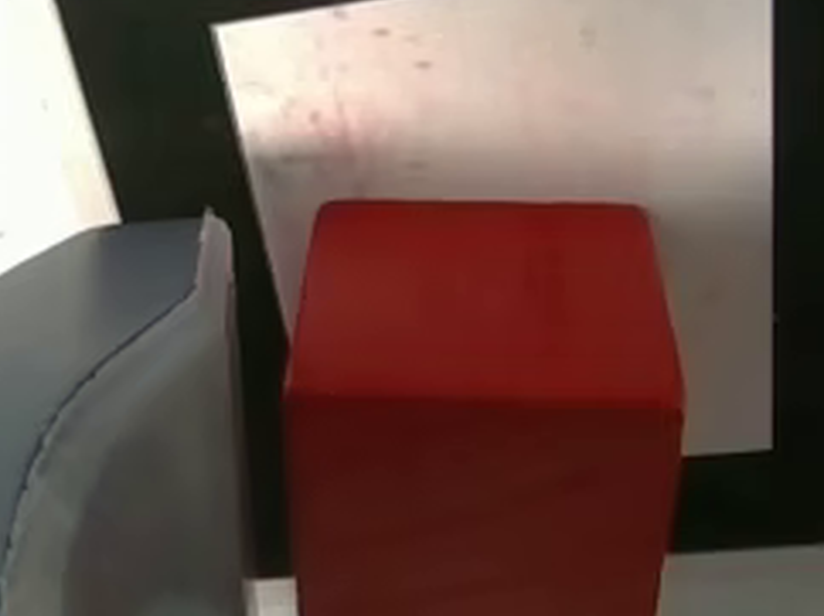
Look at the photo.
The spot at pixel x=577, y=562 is forty-three millimetres above the table.
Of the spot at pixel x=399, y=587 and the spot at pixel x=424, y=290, the spot at pixel x=399, y=587 is higher.
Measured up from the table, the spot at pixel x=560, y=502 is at forty-one millimetres.
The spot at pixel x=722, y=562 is zero millimetres above the table.
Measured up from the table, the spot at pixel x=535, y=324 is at twenty-seven millimetres.
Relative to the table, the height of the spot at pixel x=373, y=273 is seventeen millimetres.
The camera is one hundred forty-eight millimetres above the table.
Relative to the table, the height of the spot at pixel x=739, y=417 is zero millimetres.
